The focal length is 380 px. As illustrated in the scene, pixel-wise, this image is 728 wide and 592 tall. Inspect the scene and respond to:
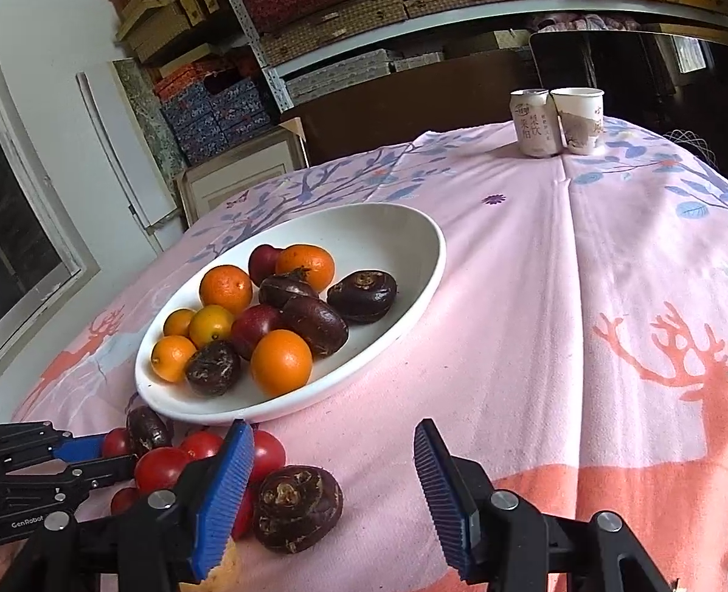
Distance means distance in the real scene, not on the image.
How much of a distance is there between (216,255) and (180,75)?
1.43 metres

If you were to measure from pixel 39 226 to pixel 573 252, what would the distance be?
1635 mm

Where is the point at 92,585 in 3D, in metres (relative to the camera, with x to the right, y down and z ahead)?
(-0.057, 0.060, 0.045)

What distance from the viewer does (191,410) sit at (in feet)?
0.70

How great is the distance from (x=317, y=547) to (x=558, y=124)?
52.5 cm

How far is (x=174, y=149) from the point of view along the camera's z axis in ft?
5.09

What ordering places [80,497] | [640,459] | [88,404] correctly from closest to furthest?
[640,459], [80,497], [88,404]

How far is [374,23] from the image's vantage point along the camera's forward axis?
1026 mm

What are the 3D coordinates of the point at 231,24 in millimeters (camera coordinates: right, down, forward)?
(-585, -1312, 1354)

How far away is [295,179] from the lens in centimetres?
71.0

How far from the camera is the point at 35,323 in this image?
965 millimetres

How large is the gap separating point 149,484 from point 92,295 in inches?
55.60

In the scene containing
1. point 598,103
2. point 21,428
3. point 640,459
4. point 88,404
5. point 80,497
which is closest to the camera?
point 640,459

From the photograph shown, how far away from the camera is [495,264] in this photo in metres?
0.27

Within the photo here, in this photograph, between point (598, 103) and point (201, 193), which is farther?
point (201, 193)

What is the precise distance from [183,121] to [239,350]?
5.568 ft

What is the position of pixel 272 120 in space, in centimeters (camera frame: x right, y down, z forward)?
(-36.3, -73.7, 140.9)

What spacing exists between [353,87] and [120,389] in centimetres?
123.7

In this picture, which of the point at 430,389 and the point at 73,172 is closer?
the point at 430,389

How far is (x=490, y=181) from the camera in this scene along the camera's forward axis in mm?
411

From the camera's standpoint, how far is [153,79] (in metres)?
1.39

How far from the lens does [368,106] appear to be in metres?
1.21

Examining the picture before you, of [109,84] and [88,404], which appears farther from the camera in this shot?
[109,84]
